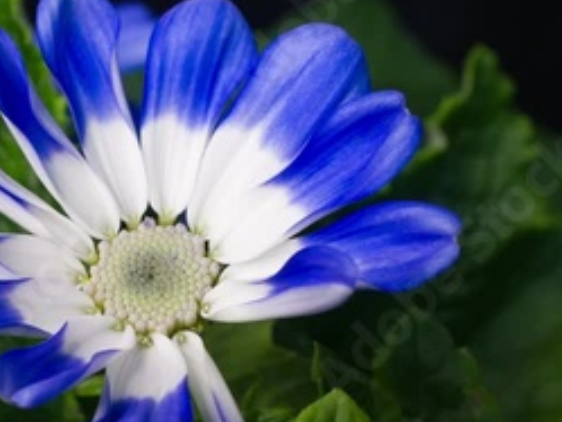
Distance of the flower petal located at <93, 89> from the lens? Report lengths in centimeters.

24.0 cm

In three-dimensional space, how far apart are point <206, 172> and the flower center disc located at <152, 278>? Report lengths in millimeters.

13 mm

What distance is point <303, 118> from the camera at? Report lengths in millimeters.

234 mm

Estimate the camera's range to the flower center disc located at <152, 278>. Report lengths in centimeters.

23.3 cm

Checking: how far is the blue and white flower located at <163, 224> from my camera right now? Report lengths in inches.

9.4 in

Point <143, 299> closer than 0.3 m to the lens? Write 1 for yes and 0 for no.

1

